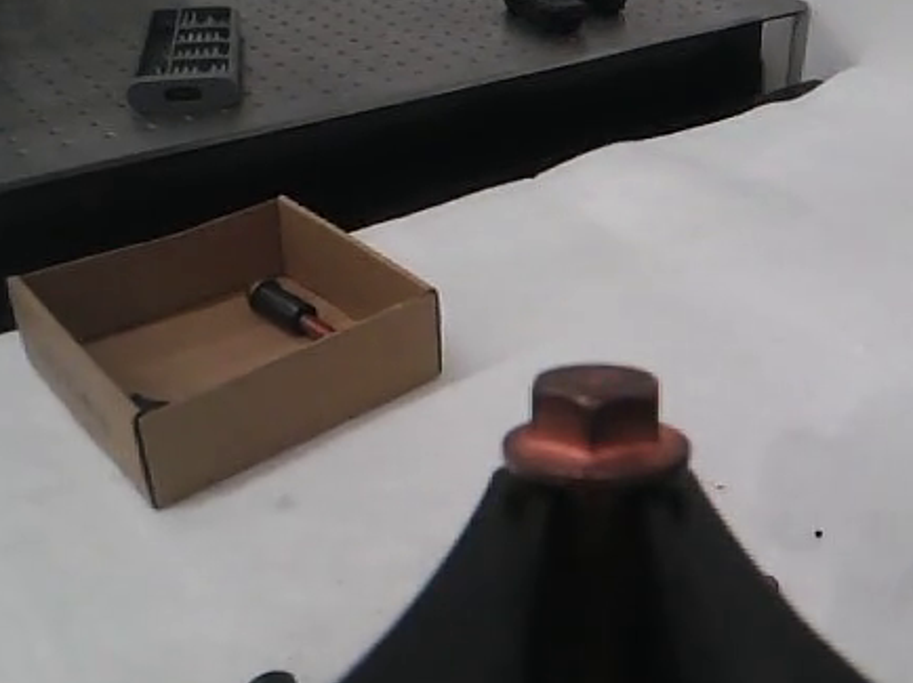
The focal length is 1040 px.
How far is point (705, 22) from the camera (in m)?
0.901
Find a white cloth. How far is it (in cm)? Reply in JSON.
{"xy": [829, 265], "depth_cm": 63.7}
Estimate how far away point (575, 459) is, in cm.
10.4
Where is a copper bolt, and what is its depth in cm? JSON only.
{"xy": [596, 438], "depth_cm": 10.4}
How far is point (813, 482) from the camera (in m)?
0.460
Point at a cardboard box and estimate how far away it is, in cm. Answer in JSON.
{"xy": [144, 333], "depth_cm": 54.2}
